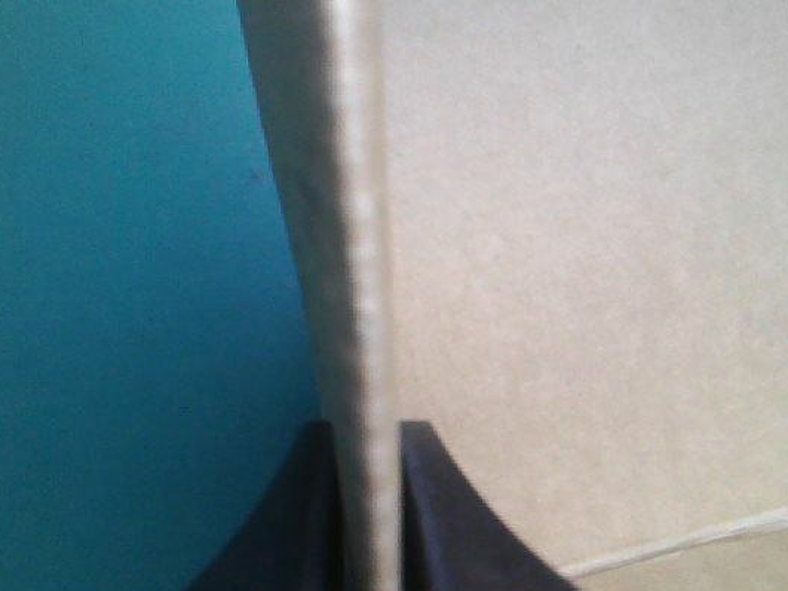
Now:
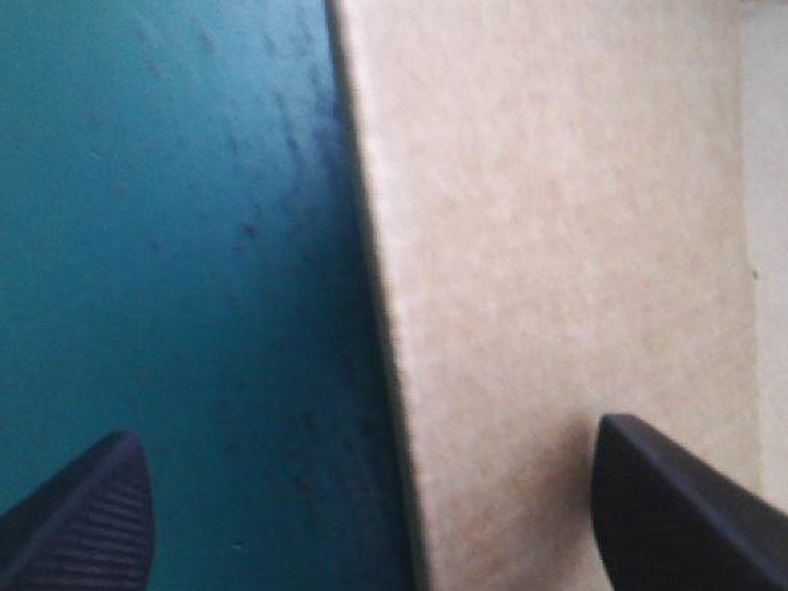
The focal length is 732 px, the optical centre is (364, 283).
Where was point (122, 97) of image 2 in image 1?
out of view
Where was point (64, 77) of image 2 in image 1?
out of view
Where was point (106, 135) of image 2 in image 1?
out of view
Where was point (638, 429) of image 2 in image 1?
on the gripper
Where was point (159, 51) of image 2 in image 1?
out of view
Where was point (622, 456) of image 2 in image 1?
on the gripper
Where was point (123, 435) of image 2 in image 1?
on the gripper
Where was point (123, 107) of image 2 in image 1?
out of view
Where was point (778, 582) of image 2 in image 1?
on the gripper
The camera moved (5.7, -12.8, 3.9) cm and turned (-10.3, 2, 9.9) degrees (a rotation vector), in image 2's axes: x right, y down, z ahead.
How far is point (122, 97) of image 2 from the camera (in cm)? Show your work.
Same point in image 1: out of view, so can't triangulate
Estimated depth ≈ 19.6 cm
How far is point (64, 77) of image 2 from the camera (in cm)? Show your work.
Same point in image 1: out of view, so can't triangulate
Estimated depth ≈ 19.5 cm
